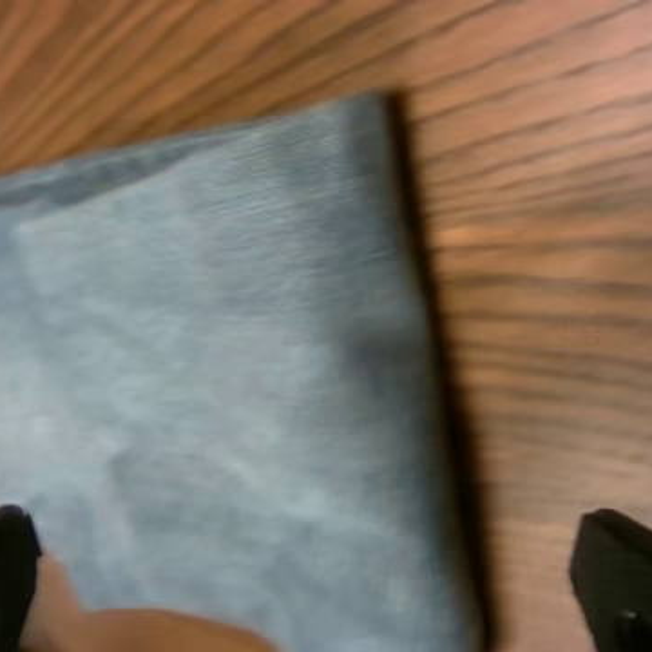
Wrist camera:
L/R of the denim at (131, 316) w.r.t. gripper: Left
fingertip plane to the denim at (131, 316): 127 mm
